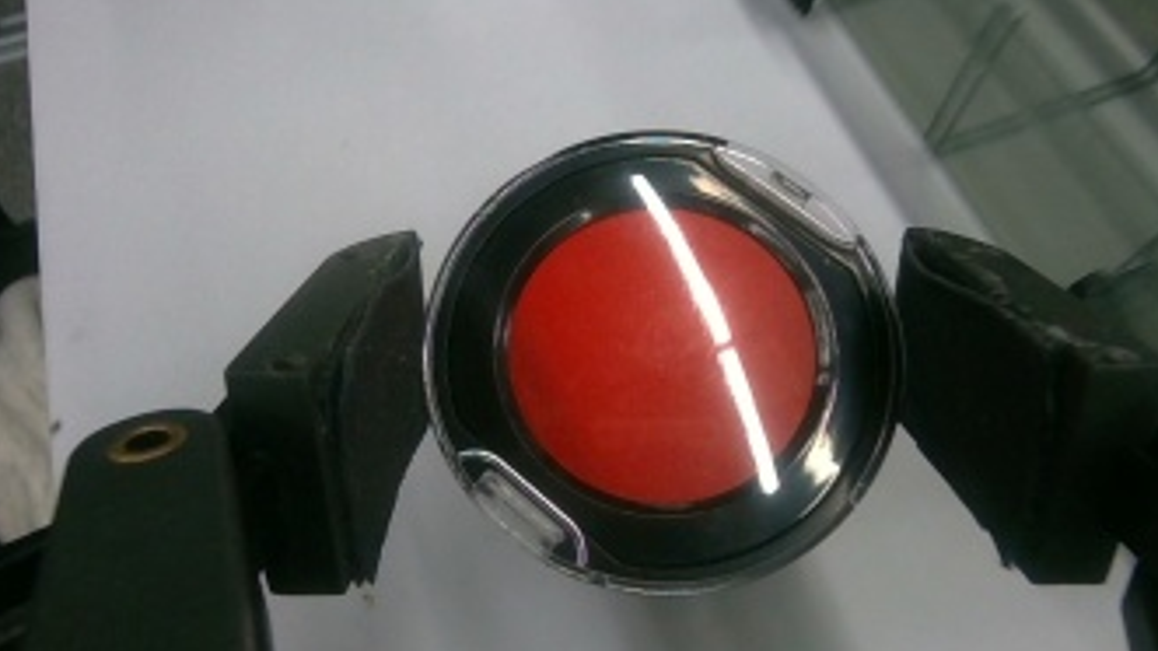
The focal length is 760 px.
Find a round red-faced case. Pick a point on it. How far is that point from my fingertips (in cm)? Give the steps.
Where the fingertips would meet: pixel (664, 345), depth: about 11.2 cm
Round red-faced case: pixel (662, 334), depth: about 8.8 cm
Forward = object depth - fingertip depth = 8.8 - 11.2 = -2.4 cm
Right of the fingertips: about -0.2 cm
Down from the fingertips: about -0.3 cm
Straight-line distance = sqrt(forward^2 + right^2 + down^2) = sqrt((-2.4)^2 + (-0.2)^2 + (-0.3)^2) = 2.4 cm
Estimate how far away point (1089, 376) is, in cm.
6.8
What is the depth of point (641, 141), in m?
0.093
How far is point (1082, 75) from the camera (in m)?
0.178
